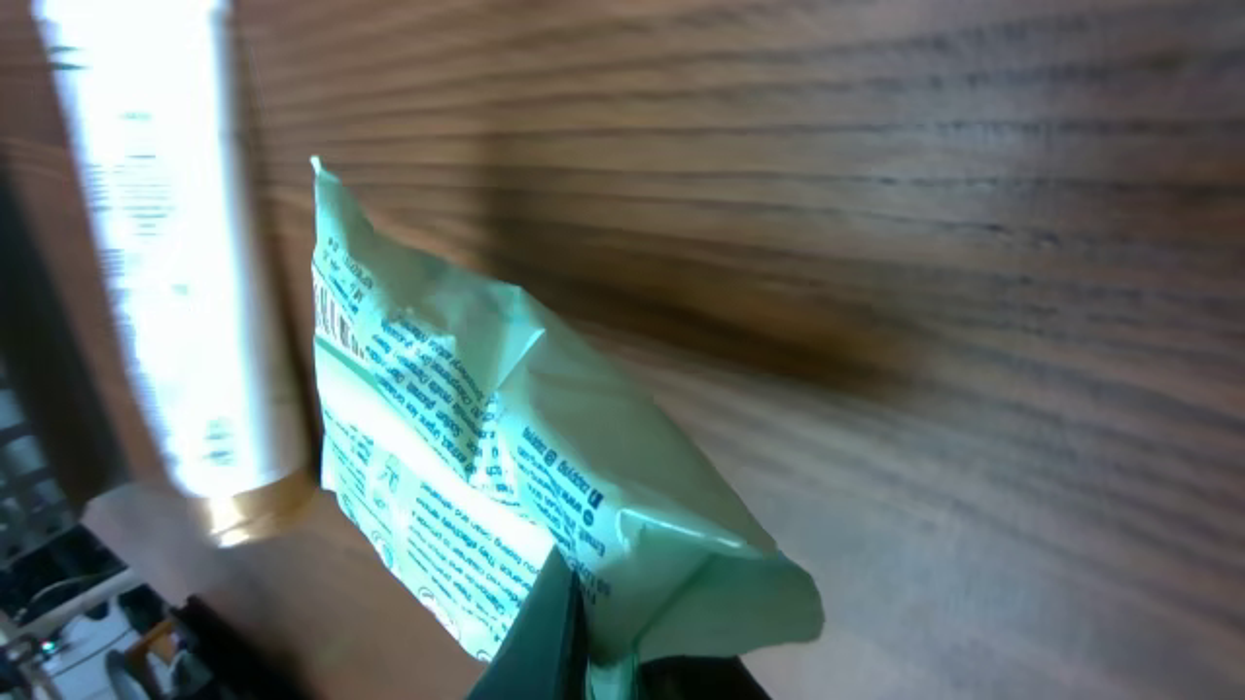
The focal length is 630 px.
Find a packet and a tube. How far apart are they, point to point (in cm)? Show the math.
Packet: at (497, 457), depth: about 9.5 cm
Tube: at (166, 253), depth: about 22.7 cm
Difference in the image plane: about 15.4 cm
Depth difference = 22.7 - 9.5 = 13.2 cm
Straight-line distance = sqrt(difference in the image plane^2 + depth difference^2) = sqrt(15.4^2 + 13.2^2) = 20.3 cm
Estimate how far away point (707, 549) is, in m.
0.078
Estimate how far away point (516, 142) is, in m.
0.161
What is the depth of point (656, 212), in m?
0.145
